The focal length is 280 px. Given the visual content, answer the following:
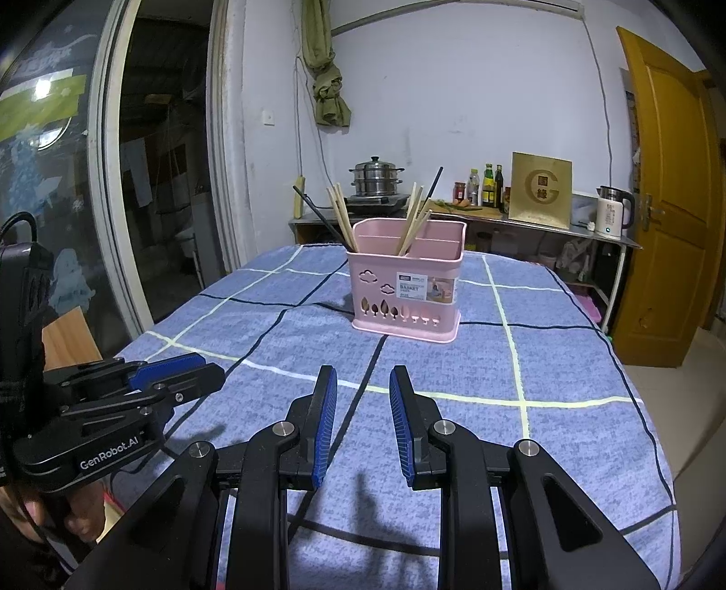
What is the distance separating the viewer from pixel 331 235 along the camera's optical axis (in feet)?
5.22

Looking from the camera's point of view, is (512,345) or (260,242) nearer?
(512,345)

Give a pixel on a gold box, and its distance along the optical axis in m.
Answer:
(539,190), 0.975 m

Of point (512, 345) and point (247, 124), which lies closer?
point (512, 345)

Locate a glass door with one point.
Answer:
[58,180]

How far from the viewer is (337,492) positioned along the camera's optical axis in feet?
0.57

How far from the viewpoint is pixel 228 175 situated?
113.6 centimetres

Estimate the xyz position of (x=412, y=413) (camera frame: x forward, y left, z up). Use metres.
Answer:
(0.084, -0.016, -0.038)

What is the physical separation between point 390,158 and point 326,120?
49.6 cm

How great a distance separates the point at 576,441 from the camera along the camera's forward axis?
0.18 metres

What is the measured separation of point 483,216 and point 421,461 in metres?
1.24

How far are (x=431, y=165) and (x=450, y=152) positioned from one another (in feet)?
0.50

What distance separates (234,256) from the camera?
4.342 feet

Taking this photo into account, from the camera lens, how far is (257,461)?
2.42 inches

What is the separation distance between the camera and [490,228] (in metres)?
1.43

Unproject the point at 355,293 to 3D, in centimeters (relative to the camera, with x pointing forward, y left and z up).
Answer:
(37.9, 1.0, 0.2)

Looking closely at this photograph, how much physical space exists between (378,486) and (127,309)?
3.686 ft

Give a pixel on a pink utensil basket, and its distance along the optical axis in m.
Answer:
(405, 290), 0.344 m

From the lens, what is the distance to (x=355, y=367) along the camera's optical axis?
31.3 centimetres
